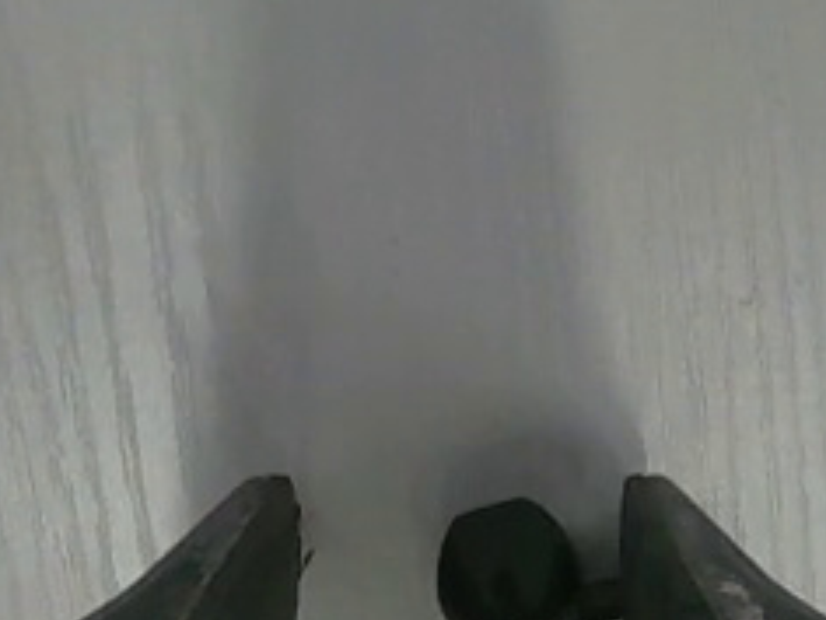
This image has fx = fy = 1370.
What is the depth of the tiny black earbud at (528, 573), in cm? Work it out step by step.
Physical span: about 1.5 cm
Edges: (439, 587), (581, 565)
Span in pixels = sqrt((581 - 439)^2 + (587 - 565)^2) = 144 px
Distance = focal length * physical span / span in pixels = 1370 * 1.5 / 144 = 14.3 cm
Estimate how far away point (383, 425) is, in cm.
14.4
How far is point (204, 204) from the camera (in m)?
0.138
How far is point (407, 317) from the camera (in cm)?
14.2
